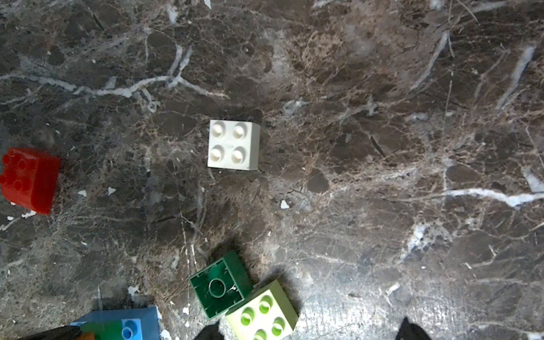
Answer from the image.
Q: Between pixel <303, 299> and pixel <83, 205>, what's the distance? Use centimeters.
A: ~20.2 cm
Q: Pixel <182, 192> is less than 40 cm from camera, true? Return a boolean.
A: true
Q: What's the length of the vector from pixel <210, 174> to pixel <145, 6>? Use centimeters.
A: ~13.9 cm
Q: How far does pixel <303, 299> lie from the point of view of this shot? Use centimeters.
A: ~22.7 cm
